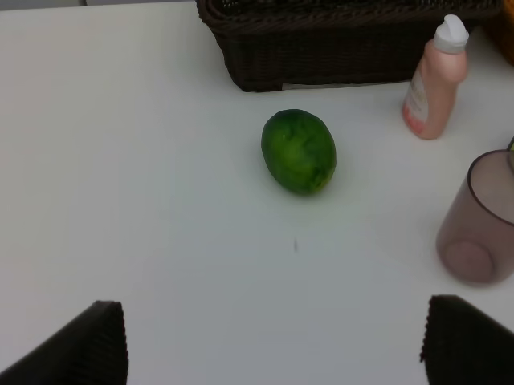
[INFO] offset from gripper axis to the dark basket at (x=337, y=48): 75 mm to the right and 19 mm up
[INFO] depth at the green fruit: 420 mm
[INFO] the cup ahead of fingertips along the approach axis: 199 mm
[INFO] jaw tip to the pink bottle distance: 376 mm
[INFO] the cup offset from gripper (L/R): 147 mm to the right
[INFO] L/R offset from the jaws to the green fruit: 32 mm to the right
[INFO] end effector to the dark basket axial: 401 mm
